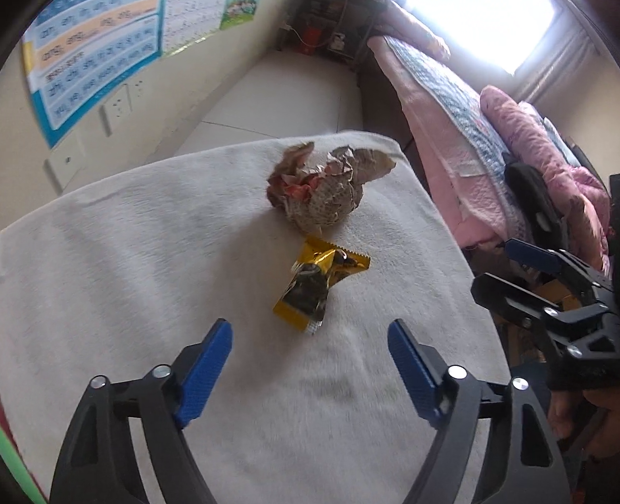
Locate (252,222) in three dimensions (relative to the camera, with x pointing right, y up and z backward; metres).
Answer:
(-0.046, 0.024, -0.192)

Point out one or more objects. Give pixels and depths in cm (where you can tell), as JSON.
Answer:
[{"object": "bin", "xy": [11, 465]}, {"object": "white towel-covered table", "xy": [152, 271], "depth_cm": 15.0}, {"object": "yellow snack wrapper", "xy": [319, 283], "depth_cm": 14.5}, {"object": "crumpled brown paper ball", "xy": [323, 195], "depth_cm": 15.9}]

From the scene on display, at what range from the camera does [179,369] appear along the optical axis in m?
0.068

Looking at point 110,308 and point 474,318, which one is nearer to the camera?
point 110,308

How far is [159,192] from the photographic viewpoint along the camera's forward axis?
177mm

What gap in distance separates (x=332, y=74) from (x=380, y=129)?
40.72 inches

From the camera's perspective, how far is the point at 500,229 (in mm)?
283

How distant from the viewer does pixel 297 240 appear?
197 millimetres

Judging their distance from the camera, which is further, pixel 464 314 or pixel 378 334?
pixel 464 314

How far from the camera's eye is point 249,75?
1.127m

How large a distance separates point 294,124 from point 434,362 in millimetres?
1127

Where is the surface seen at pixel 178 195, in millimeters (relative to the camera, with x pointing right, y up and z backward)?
(-111, 49, -181)

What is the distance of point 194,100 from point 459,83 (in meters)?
1.323

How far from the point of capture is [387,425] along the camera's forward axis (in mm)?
148

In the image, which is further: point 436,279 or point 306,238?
point 436,279

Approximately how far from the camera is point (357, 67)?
1564 millimetres

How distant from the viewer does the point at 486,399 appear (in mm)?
54

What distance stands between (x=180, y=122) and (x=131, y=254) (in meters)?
0.790
